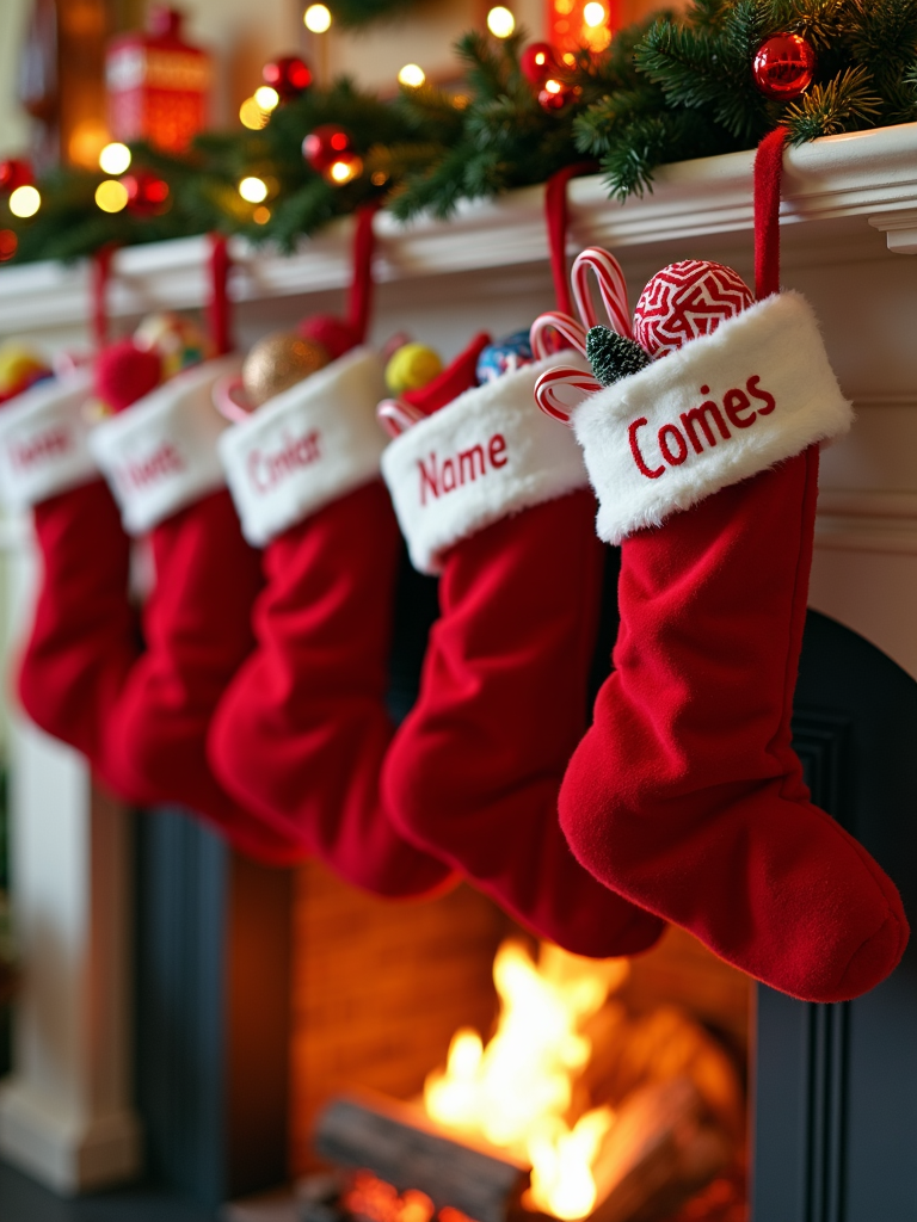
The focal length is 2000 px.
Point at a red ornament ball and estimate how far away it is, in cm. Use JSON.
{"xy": [688, 304], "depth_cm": 127.8}
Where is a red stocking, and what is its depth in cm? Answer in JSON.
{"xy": [719, 640], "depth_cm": 127.7}
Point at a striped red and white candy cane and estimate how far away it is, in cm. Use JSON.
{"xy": [607, 289], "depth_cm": 131.5}
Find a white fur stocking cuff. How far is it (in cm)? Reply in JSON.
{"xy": [709, 414], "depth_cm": 126.6}
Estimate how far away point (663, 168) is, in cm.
134.2
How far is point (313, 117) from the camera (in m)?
1.62
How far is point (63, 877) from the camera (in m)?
2.06
